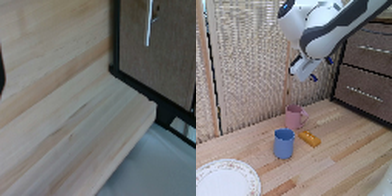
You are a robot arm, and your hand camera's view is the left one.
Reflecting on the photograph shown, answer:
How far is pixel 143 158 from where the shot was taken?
0.769m

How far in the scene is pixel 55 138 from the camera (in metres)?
0.462

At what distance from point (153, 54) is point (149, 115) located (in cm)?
42.4

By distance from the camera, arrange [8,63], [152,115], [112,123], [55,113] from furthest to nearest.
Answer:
[152,115] → [112,123] → [55,113] → [8,63]

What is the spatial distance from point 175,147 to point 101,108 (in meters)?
0.410

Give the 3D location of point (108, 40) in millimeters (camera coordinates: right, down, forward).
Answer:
(26, -114, 505)

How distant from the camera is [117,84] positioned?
0.584m

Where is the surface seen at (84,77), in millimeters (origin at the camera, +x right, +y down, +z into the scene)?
(-34, -38, 479)

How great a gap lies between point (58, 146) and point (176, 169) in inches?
19.40

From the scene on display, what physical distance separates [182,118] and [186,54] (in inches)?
4.05

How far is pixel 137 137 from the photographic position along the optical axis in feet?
2.547

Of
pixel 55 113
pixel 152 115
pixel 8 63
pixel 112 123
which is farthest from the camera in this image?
pixel 152 115

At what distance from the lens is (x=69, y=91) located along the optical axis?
455 millimetres

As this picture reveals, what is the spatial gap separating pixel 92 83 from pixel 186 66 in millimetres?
229

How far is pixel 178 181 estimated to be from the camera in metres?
0.708

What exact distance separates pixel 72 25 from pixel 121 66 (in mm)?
153

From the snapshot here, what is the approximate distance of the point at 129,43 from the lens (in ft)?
1.490

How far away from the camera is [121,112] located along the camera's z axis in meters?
0.645

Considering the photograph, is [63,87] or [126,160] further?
[126,160]

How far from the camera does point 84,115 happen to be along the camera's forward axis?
0.516 meters

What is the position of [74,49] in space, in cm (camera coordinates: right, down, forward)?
(-5.5, -8.2, 43.2)

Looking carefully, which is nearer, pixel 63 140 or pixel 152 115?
pixel 63 140

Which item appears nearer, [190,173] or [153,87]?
[153,87]
